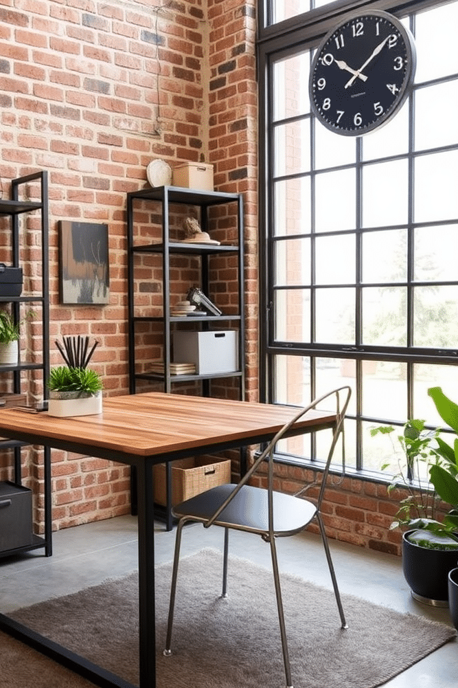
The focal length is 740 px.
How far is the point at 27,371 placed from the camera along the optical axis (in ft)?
12.5

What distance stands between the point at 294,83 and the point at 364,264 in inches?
47.0

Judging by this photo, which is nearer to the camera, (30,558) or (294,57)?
(30,558)

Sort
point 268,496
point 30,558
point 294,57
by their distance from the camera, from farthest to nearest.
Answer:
point 294,57
point 30,558
point 268,496

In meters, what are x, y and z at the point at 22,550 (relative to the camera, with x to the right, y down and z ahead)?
(-0.96, 0.96, 3.41)

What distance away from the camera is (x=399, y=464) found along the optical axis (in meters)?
3.63

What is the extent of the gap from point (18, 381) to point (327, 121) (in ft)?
6.82

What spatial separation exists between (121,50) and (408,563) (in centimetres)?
308

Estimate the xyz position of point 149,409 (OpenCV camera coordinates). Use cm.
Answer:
(-31, 26, 288)

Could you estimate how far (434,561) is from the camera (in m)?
2.88

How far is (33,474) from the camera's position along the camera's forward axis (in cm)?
381

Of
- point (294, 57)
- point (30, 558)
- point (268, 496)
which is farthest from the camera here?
point (294, 57)

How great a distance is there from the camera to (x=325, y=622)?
274cm

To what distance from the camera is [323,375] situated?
399cm

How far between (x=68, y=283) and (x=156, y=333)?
26.8 inches

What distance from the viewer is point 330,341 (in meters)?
3.95

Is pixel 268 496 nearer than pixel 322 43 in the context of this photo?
Yes

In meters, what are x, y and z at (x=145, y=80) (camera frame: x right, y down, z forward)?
(-0.49, -1.54, 4.25)

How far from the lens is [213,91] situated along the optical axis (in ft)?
14.8

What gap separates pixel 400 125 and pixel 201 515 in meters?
2.19

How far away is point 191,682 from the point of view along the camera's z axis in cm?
232

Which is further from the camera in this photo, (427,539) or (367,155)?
(367,155)

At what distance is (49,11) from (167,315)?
1705mm
